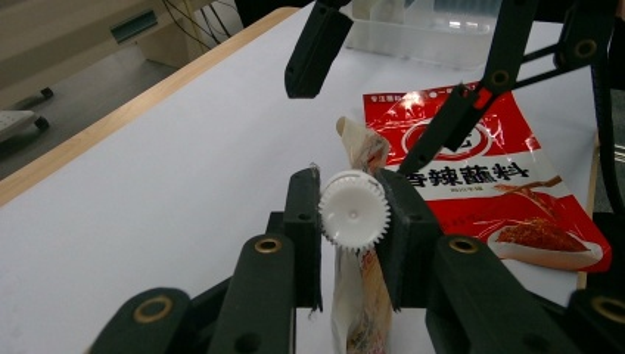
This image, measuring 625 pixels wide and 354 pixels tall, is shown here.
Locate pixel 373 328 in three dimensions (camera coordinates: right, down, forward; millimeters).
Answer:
(27, 66, 140)

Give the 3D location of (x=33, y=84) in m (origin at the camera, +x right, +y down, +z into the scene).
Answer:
(-1.010, -0.333, 1.146)

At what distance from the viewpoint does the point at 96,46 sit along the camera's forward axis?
1272 mm

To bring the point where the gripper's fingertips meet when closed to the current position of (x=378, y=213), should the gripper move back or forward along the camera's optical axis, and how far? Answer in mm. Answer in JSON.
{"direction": "back", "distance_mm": 26}

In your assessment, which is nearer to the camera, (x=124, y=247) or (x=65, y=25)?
(x=124, y=247)

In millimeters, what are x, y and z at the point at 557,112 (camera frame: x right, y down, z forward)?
(262, -69, 340)

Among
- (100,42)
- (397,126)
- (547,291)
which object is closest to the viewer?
(547,291)

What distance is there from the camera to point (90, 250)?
0.289 metres

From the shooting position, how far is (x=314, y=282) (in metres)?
0.078

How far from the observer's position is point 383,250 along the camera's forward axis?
0.298ft

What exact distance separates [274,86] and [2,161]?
1651mm

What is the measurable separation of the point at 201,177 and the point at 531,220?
29.8 cm

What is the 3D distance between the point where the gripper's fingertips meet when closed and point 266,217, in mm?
189

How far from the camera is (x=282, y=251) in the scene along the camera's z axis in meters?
0.070

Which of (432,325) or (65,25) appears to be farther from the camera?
(65,25)

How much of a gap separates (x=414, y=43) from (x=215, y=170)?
30.8cm

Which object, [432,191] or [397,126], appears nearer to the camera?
[432,191]

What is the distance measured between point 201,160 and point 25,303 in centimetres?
19.1

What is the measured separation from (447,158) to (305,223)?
0.864ft

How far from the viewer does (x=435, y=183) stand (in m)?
0.284

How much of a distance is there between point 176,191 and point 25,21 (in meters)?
1.243

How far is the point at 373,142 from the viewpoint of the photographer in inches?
4.87

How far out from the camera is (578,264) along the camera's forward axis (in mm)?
220

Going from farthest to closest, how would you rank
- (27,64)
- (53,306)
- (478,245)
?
1. (27,64)
2. (53,306)
3. (478,245)

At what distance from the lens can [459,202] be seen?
25.9 cm

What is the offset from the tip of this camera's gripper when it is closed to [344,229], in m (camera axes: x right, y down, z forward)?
(-0.001, 0.007, -0.025)

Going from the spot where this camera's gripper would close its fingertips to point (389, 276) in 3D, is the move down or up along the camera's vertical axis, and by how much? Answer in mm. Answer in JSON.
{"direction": "down", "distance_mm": 19}
